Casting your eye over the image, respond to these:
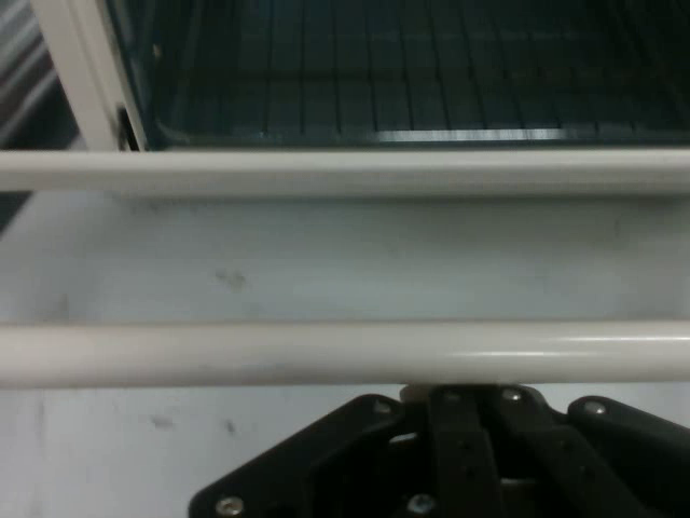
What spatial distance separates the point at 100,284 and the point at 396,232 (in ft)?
0.620

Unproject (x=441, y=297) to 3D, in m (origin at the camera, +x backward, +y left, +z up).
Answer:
(-0.399, -0.059, -0.024)

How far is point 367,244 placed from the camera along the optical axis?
0.424 m

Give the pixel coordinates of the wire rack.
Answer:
(409, 66)

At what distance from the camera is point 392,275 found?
0.409m

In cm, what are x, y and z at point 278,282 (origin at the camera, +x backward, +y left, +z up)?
(-40.6, 4.2, -1.5)

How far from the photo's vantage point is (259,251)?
420 mm

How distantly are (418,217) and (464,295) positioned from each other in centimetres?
6.7

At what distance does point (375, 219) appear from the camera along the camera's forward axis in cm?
43.7

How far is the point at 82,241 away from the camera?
42.5 centimetres

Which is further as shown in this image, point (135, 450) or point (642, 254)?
point (642, 254)

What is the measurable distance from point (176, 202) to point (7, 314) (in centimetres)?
12.4

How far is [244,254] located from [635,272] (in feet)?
0.810

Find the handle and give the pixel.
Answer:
[345,352]

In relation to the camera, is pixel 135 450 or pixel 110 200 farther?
pixel 110 200

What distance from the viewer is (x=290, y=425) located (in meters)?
0.351

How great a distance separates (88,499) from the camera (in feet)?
1.080

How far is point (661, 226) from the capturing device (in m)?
0.434
